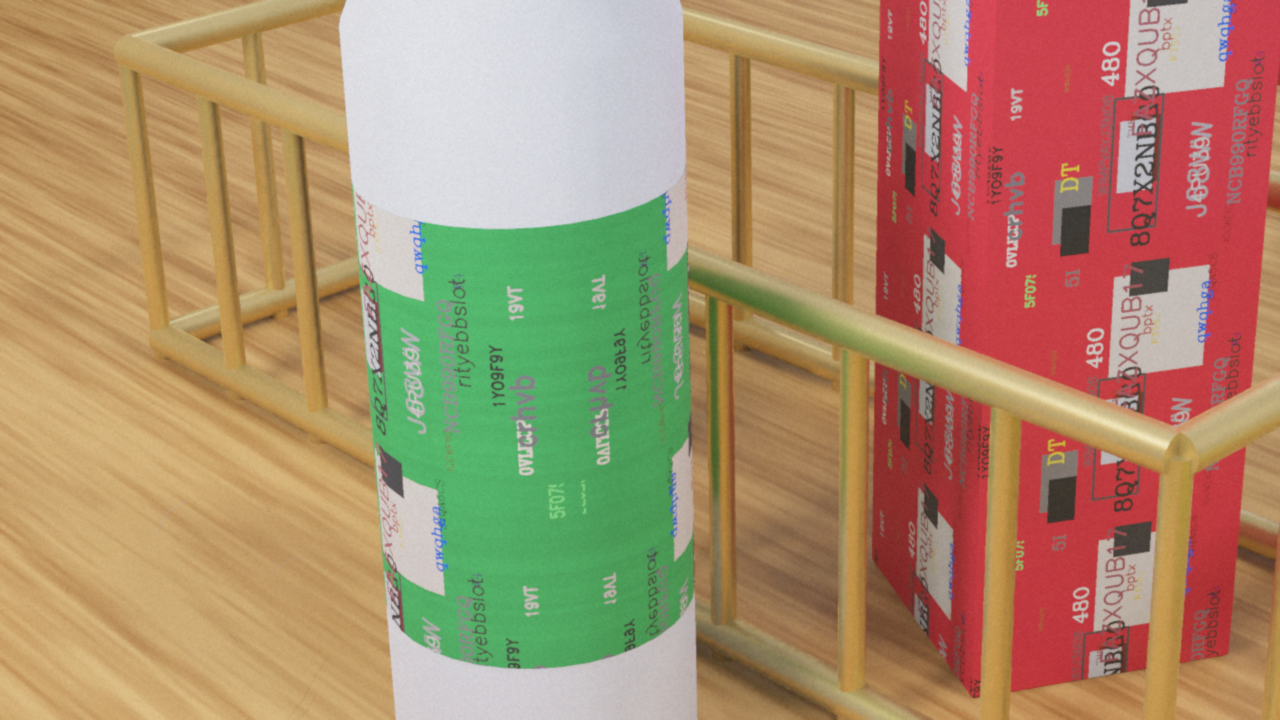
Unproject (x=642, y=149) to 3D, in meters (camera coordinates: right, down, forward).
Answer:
(0.001, -0.046, 0.524)

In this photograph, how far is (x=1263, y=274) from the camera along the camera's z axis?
86.7cm

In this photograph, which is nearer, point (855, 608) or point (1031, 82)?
point (1031, 82)

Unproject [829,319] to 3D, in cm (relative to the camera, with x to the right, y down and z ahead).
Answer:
(4.4, -0.9, 56.6)

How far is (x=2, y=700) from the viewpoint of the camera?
0.632m

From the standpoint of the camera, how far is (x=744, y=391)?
2.594 feet

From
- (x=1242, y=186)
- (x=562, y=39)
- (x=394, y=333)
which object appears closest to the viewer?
(x=562, y=39)

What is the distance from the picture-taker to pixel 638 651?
57.2cm

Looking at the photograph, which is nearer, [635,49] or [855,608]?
[635,49]

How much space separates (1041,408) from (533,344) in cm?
11.1

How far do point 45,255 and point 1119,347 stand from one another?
1.557ft

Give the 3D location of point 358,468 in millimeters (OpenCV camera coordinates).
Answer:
(-87, 33, 748)

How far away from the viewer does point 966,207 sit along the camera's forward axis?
1.895 ft

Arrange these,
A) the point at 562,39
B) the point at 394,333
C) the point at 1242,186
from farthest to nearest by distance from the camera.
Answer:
the point at 1242,186 > the point at 394,333 > the point at 562,39

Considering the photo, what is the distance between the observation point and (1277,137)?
998mm

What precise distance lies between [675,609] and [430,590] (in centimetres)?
5.9

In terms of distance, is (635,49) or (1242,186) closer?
(635,49)

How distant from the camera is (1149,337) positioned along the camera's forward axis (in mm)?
589

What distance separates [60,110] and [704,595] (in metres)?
0.517

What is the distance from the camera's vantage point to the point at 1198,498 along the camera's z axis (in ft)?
2.009

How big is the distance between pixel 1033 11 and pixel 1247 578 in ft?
0.668

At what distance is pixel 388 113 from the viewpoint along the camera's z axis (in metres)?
0.518

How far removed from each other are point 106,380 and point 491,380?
12.38 inches
